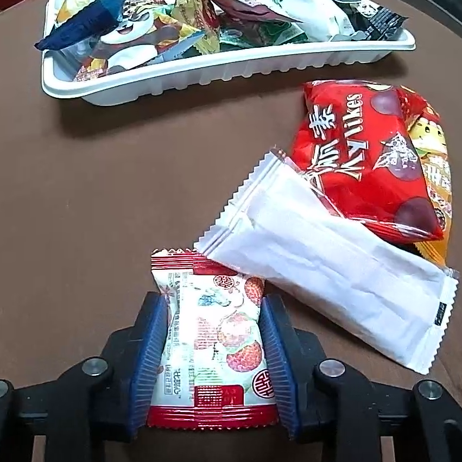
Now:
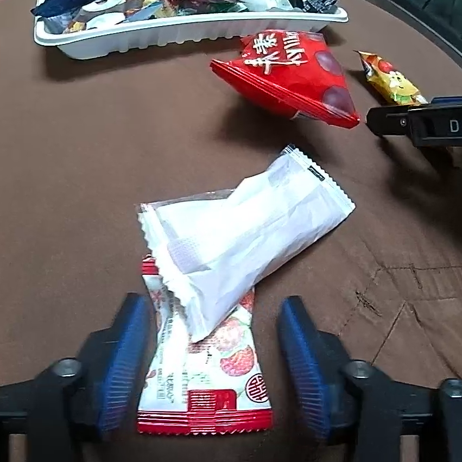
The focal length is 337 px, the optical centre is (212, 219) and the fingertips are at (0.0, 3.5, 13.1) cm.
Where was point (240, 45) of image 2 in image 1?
[299, 88]
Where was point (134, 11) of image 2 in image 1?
[169, 44]
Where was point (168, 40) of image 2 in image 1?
[212, 78]
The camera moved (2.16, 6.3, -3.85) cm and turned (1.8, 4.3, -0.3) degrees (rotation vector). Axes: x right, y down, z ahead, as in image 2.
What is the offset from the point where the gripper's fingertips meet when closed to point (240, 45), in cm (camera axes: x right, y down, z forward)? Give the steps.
Match in image 1: (299, 88)
Lens distortion: too large to triangulate
Estimated depth: about 26.6 cm
Right of the camera: about 2.5 cm
Down from the camera: about -15.2 cm
From the fingertips = (right, down, depth) - fingertips = (2.5, -15.2, 26.6) - (0.0, 3.5, 13.1) = (2.5, -18.7, 13.5) cm
Between the fingers? no
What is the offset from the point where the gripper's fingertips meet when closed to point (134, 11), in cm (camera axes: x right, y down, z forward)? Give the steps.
Match in image 1: (169, 44)
Lens distortion: too large to triangulate
Estimated depth: about 22.2 cm
Right of the camera: about -6.1 cm
Down from the camera: about -16.3 cm
From the fingertips = (right, down, depth) - fingertips = (-6.1, -16.3, 22.2) - (0.0, 3.5, 13.1) = (-6.1, -19.8, 9.1) cm
Between the fingers? no
